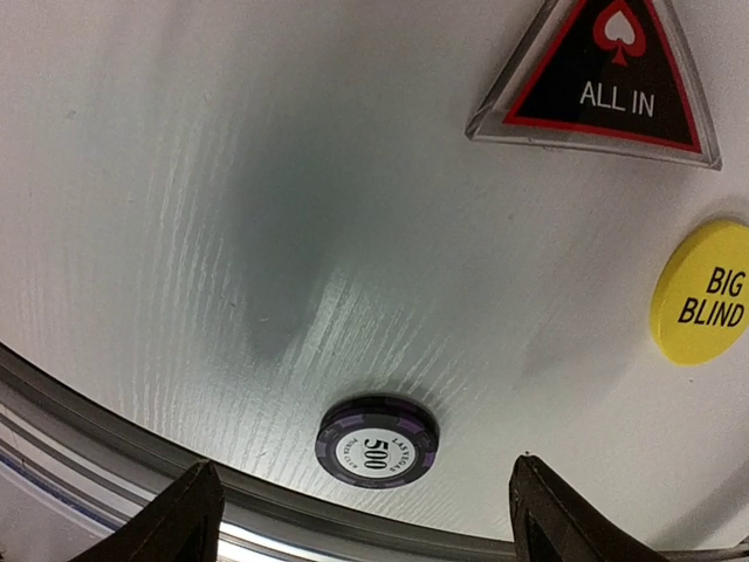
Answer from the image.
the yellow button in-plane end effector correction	10.2 cm to the right, 4.2 cm up.
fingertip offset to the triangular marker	5.3 cm to the right, 9.7 cm up, 2.2 cm forward.
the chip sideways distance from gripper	0.5 cm to the right.
